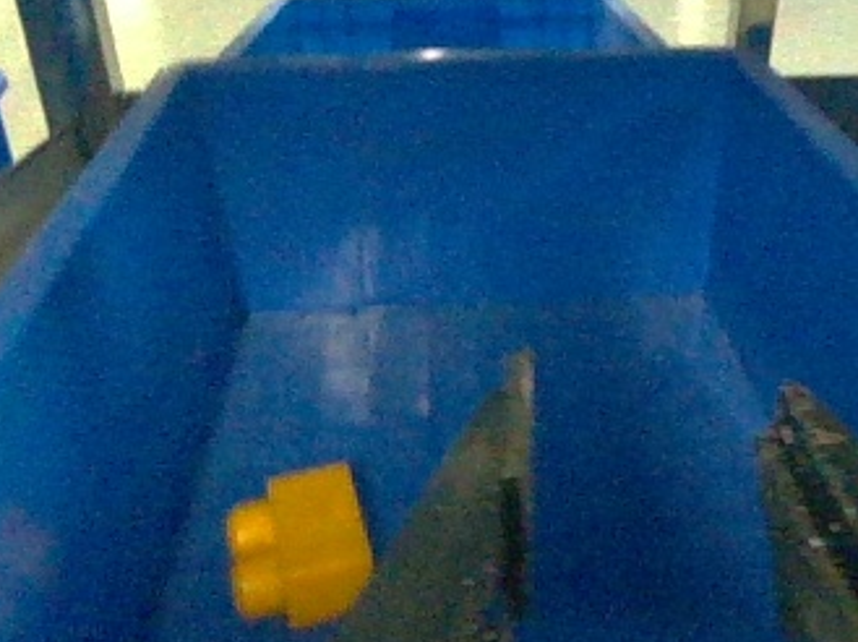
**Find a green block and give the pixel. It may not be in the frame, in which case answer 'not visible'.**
not visible

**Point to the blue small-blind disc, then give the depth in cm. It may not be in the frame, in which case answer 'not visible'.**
not visible

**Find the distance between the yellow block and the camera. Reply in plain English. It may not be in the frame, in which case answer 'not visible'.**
That's 44.3cm.

